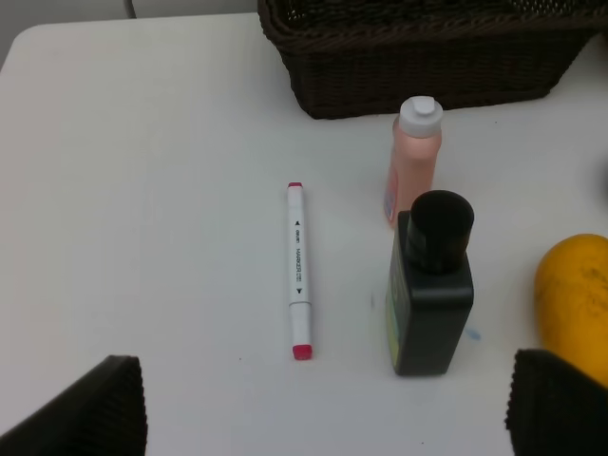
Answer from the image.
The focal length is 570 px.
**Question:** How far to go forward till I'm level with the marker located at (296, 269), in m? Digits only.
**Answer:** 0.270

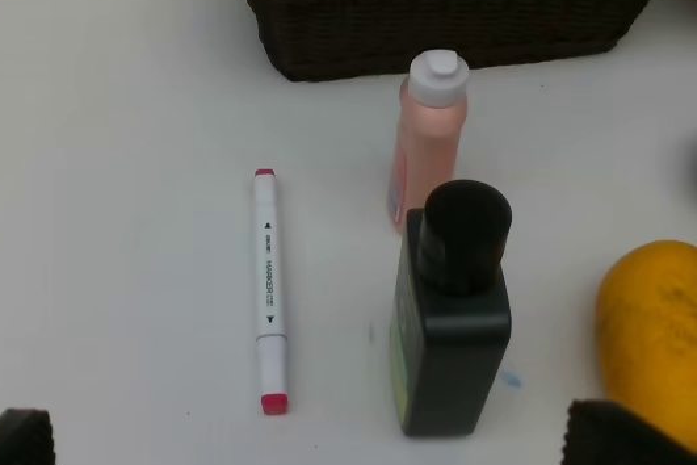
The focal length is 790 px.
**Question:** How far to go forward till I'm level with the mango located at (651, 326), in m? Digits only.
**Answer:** 0.208

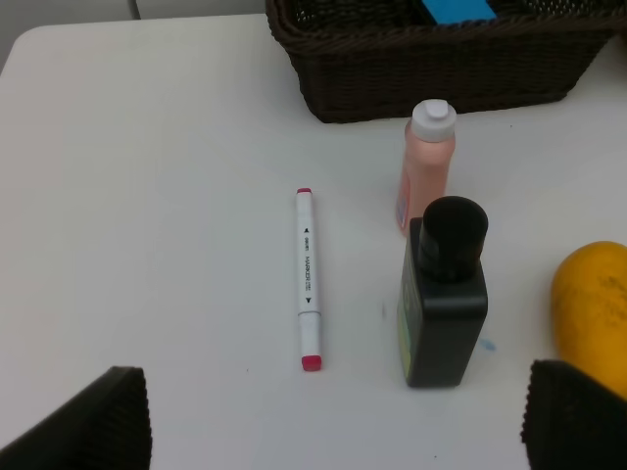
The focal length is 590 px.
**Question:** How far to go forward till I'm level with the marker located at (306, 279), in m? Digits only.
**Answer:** 0.268

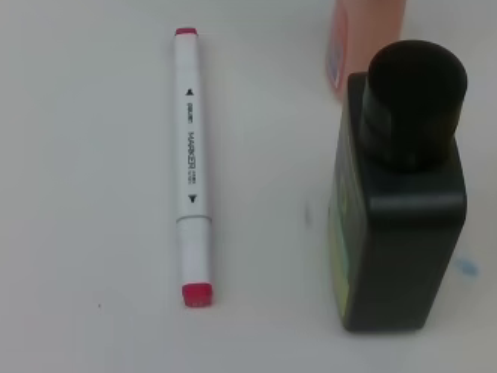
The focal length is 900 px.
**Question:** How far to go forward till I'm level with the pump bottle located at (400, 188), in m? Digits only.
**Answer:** 0.164

